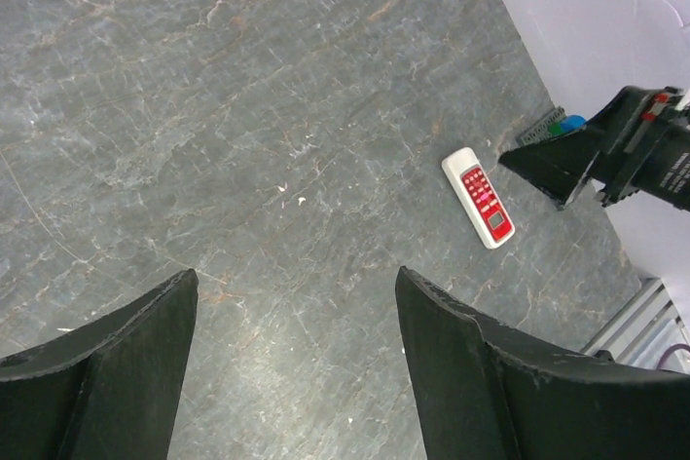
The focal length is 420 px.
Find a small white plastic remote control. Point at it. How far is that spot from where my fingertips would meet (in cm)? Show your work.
Where the fingertips would meet: at (296, 281), depth ≈ 14.9 cm
Small white plastic remote control: at (477, 196), depth ≈ 54.2 cm
Forward = object depth - fingertip depth = 54.2 - 14.9 = 39.3 cm
Right of the fingertips ≈ 22.9 cm
Down from the fingertips ≈ -5.8 cm
Distance = √(forward² + right² + down²) = √(39.3² + 22.9² + (-5.8)²) = 45.9 cm
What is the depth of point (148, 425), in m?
0.108
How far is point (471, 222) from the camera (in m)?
0.551
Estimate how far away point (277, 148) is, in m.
0.457
